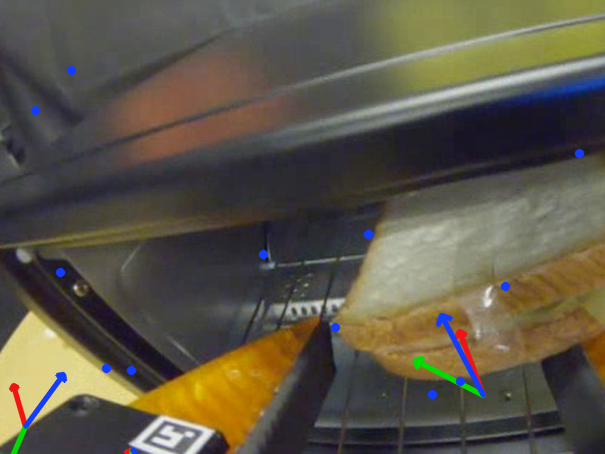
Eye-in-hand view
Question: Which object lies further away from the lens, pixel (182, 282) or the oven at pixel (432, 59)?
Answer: Pixel (182, 282)

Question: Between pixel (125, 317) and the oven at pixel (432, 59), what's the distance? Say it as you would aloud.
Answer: Thirteen centimetres

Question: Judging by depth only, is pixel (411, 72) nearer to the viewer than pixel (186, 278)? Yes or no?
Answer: Yes

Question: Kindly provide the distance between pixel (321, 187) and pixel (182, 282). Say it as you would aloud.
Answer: Thirteen centimetres

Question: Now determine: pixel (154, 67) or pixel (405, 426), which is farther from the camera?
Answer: Pixel (154, 67)

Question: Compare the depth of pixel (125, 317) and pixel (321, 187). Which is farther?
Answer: Pixel (125, 317)

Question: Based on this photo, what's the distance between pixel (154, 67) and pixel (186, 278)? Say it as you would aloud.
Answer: Forty-six centimetres

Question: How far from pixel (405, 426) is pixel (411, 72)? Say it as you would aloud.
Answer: Seventeen centimetres

